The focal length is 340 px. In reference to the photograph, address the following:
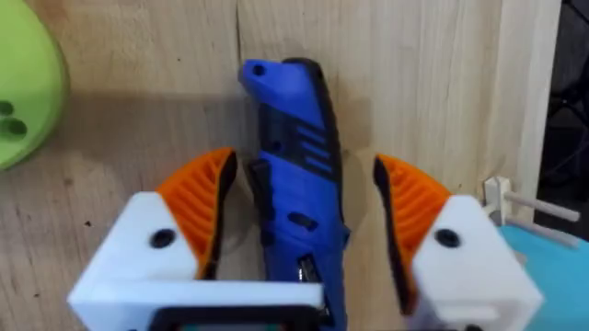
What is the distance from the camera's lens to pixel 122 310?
116 millimetres

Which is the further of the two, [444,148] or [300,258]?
[444,148]

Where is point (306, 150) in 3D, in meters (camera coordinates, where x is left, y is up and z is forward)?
(-0.005, 0.006, 0.183)

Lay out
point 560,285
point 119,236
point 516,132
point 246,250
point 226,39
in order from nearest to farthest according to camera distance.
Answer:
point 119,236 → point 226,39 → point 246,250 → point 560,285 → point 516,132

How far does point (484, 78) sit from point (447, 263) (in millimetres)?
226

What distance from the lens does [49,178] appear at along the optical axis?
6.44 inches

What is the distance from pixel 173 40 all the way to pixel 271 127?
0.068 m

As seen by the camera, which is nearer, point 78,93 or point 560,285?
point 78,93

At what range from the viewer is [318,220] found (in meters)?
0.193

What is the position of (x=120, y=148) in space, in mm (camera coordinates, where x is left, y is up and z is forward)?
(92, 7, 175)

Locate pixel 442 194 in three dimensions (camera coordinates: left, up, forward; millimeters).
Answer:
(-69, -16, 163)

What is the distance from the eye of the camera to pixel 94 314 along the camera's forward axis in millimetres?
117

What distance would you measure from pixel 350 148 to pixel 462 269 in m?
0.132

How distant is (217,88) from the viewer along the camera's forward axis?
7.53 inches

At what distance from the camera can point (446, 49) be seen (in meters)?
0.264

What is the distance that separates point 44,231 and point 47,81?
76 millimetres

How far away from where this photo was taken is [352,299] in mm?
268

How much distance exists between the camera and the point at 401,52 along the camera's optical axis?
9.64 inches

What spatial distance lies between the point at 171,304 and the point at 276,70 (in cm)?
13.2

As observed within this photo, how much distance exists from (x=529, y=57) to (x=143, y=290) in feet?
1.182

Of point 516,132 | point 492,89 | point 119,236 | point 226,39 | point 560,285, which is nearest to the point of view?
point 119,236

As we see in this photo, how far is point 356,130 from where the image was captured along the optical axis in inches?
9.44
